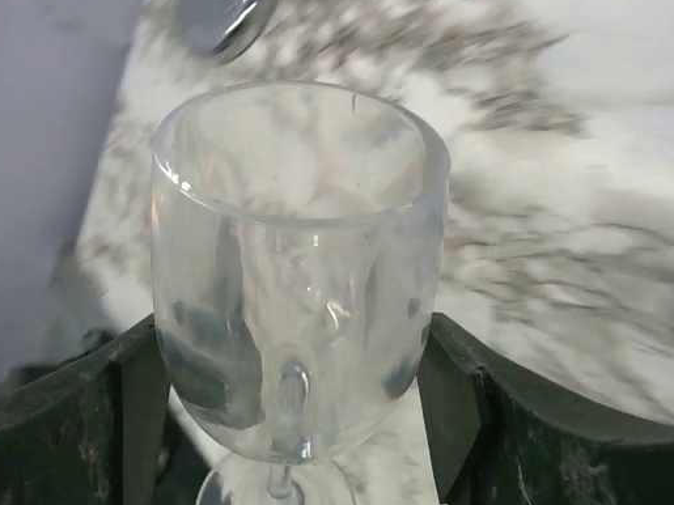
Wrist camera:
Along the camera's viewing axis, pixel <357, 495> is 35.6 centimeters out.
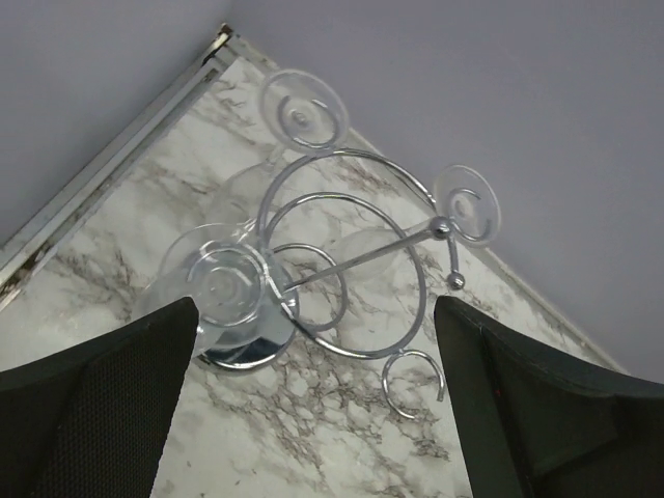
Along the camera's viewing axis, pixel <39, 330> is 36.4 centimeters out.
